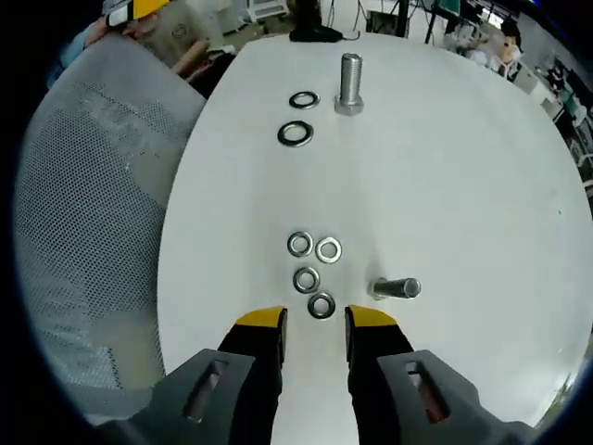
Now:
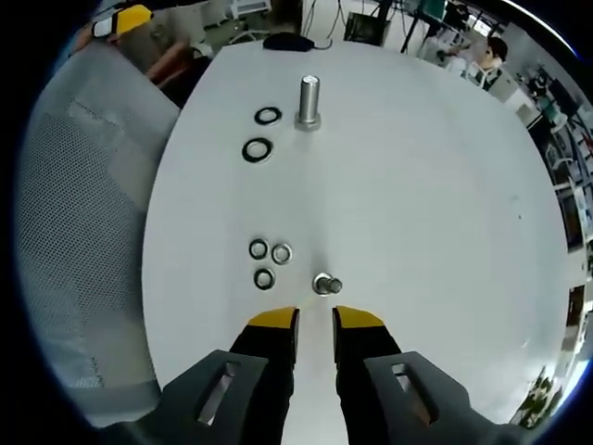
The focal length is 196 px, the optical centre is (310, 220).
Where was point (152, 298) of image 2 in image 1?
[169, 298]
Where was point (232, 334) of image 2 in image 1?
hidden
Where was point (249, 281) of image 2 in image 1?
[287, 282]
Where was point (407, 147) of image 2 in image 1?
[453, 135]
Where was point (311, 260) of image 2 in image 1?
[363, 257]
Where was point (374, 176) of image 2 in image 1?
[426, 163]
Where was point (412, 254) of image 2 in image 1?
[469, 251]
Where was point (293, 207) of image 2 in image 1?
[340, 195]
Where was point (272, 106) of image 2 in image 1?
[308, 90]
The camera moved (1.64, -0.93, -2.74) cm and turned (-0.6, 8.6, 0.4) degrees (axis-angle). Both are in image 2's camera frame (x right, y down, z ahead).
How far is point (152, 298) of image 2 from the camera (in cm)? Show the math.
Match in image 1: (169, 298)
Lens distortion: too large to triangulate
Depth ≈ 14.5 cm
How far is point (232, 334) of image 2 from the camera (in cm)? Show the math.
Match in image 1: hidden, so can't triangulate
Depth ≈ 14.4 cm
